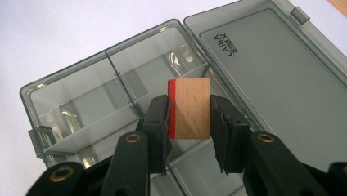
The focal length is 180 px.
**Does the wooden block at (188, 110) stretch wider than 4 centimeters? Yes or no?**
No.

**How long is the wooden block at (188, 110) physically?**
3.2 centimeters.

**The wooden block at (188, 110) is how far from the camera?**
9.1 centimeters.

